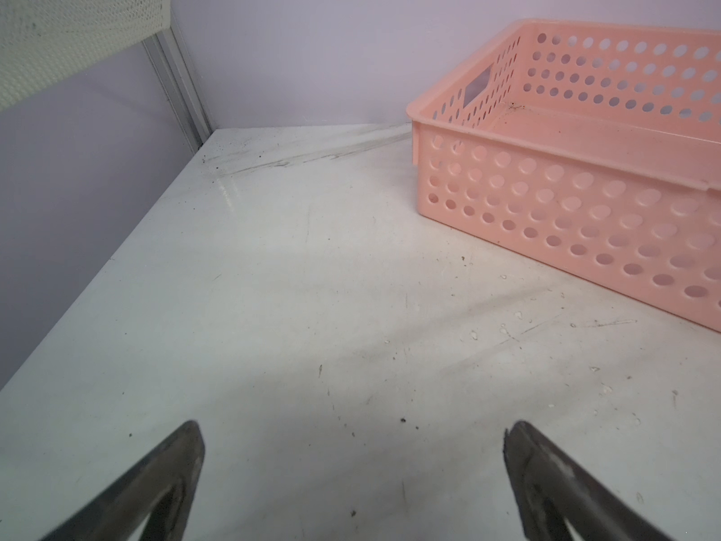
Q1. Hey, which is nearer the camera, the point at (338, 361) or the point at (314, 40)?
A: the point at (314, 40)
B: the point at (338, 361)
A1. B

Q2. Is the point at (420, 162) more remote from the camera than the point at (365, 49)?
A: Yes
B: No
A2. B

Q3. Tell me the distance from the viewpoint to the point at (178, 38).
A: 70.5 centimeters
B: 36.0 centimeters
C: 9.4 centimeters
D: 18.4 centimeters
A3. B

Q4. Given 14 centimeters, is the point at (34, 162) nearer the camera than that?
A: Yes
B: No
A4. B

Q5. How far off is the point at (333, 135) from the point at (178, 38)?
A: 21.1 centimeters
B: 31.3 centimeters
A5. A

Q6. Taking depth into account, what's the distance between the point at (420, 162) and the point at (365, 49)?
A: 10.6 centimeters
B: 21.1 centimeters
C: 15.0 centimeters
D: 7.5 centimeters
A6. B

